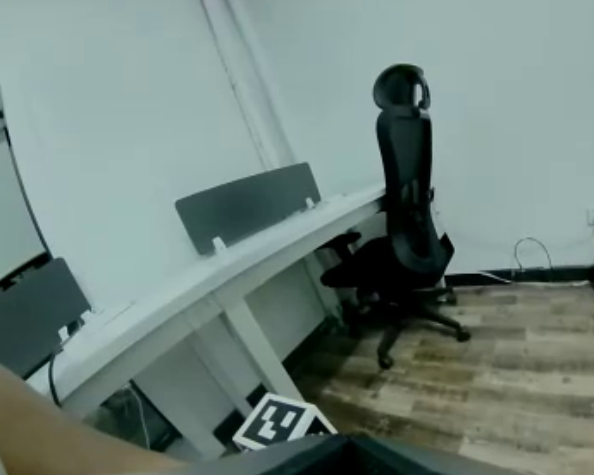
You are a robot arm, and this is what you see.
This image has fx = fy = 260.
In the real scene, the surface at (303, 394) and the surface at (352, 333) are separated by forty-nine centimetres, point to point.
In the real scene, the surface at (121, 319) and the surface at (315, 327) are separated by one hundred fifteen centimetres, point to point.
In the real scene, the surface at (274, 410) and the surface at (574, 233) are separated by one hundred fifty-six centimetres, point to point.
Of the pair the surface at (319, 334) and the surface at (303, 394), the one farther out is the surface at (319, 334).
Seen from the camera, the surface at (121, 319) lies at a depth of fifty-eight centimetres.
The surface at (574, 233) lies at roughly eighty-nine centimetres from the camera.
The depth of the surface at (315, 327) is one hundred fifty-three centimetres.
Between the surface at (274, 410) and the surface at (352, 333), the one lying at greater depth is the surface at (352, 333).
